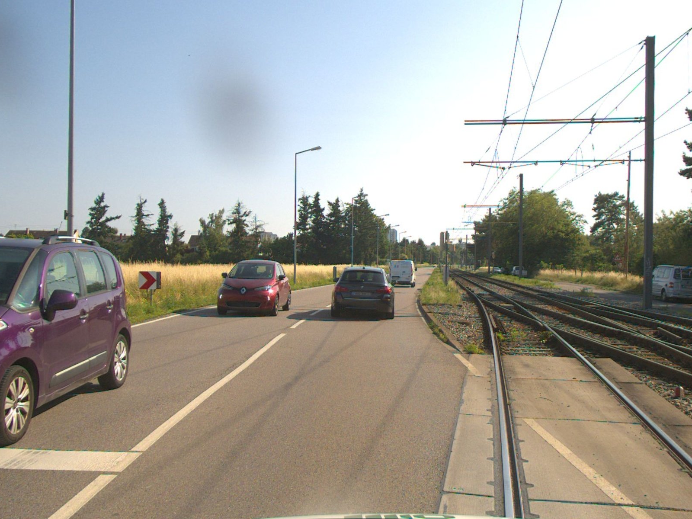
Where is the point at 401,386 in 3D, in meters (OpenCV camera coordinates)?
(0.69, 1.52, 8.75)

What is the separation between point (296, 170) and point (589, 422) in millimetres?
39584

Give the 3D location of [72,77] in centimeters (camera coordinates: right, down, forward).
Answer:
(-597, -378, 1533)

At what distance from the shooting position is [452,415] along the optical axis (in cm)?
706

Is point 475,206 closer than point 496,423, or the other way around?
point 496,423

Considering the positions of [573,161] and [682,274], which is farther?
[682,274]

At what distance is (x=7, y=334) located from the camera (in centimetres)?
617

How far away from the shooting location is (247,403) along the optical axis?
24.2 feet

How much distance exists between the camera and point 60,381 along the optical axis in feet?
21.4

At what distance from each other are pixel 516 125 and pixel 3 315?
2629 centimetres

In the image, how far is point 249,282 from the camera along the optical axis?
2081 cm

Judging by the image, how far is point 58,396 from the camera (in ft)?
21.3

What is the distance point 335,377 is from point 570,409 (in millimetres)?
3106

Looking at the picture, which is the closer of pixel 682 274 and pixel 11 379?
pixel 11 379

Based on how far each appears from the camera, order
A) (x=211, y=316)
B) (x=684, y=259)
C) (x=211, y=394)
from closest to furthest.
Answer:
(x=211, y=394) → (x=211, y=316) → (x=684, y=259)

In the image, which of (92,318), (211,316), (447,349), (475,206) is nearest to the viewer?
(92,318)

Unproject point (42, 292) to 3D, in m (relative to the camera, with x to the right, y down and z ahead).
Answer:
(-3.30, 0.34, 7.68)

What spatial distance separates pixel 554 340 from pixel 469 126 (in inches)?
611

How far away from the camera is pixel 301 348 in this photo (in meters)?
12.4

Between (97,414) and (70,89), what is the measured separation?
1060 cm

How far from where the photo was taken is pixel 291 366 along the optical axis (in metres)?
10.2

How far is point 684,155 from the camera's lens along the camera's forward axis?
5725 cm

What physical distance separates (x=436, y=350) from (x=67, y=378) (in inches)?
283
